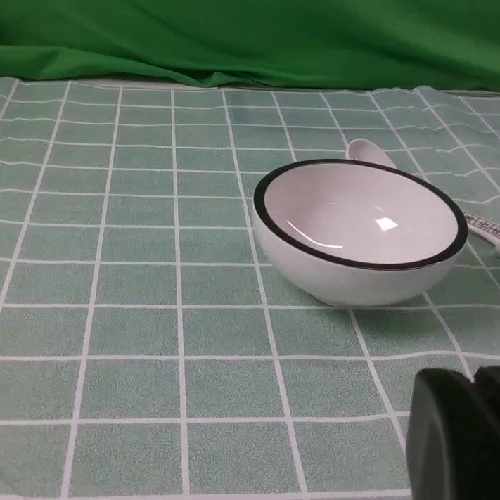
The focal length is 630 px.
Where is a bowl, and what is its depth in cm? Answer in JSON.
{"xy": [358, 226], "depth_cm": 39.0}
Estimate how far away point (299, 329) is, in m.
0.347
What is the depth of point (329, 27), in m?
0.614
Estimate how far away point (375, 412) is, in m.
0.304
